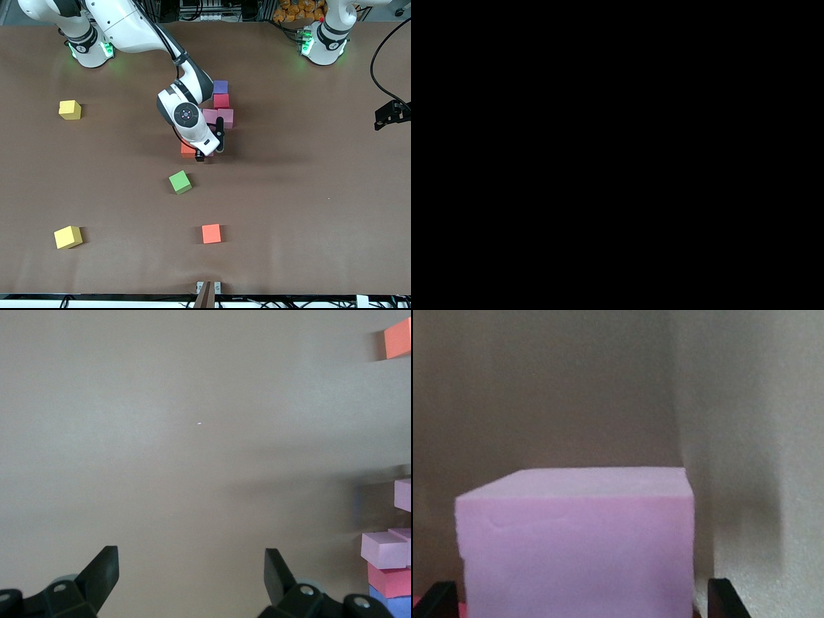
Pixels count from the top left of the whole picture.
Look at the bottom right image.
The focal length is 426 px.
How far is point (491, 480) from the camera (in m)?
0.174
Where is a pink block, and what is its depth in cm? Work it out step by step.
Location: (577, 574)
Edge pixels: (464, 580), (693, 580)
Apparent size = 693 − 464 = 229 px
Actual size ≈ 6.0 cm
Distance from the camera = focal length × actual size ÷ apparent size = 426 × 6.0 ÷ 229 = 11.2 cm
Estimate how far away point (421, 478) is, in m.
0.178
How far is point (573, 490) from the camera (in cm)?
11.8
